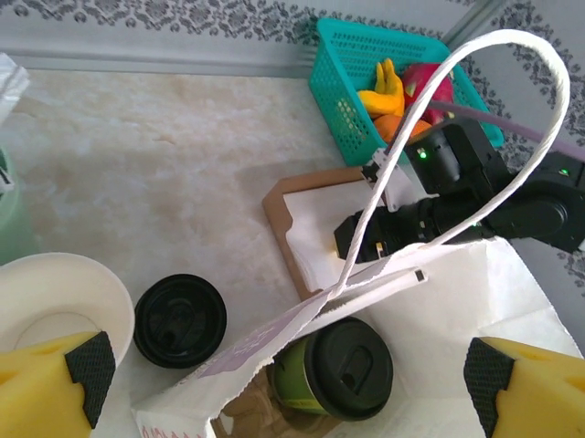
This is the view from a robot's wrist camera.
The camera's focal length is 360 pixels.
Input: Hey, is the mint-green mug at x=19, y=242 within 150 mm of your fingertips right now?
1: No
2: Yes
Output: 1: No
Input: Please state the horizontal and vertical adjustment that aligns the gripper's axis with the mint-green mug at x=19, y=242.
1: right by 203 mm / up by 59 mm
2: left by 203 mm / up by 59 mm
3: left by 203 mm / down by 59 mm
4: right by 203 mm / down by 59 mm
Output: 3: left by 203 mm / down by 59 mm
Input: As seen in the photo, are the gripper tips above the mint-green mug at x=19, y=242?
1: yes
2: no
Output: 2: no
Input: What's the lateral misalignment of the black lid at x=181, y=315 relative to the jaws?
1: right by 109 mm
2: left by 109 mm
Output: 2: left by 109 mm
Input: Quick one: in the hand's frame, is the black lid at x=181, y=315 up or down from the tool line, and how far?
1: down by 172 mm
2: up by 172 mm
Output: 1: down by 172 mm
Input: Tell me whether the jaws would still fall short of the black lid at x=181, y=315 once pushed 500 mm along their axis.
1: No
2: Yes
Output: 1: No
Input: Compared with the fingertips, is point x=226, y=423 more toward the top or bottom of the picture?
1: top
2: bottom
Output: 2: bottom
